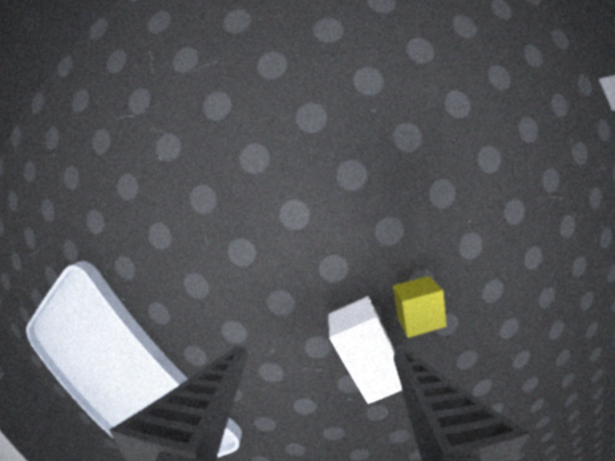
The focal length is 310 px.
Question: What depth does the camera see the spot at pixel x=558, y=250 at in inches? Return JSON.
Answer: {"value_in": 7.3}

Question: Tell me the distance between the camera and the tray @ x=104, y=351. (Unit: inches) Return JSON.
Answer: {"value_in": 8.5}

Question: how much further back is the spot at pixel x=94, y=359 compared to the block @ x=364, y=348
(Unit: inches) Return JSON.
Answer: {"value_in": 1.9}

